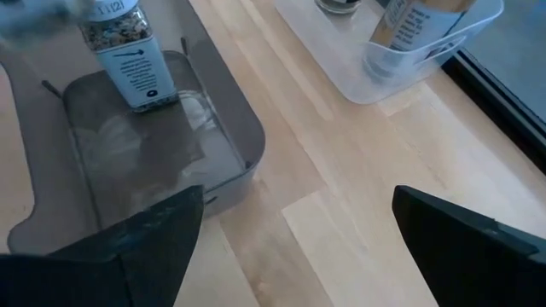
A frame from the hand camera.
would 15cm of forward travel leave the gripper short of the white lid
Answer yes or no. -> no
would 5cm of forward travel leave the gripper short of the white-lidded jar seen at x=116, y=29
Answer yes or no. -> yes
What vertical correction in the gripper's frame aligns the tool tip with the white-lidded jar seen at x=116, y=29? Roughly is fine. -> 7cm up
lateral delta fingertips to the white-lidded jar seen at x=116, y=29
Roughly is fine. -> 11cm to the left
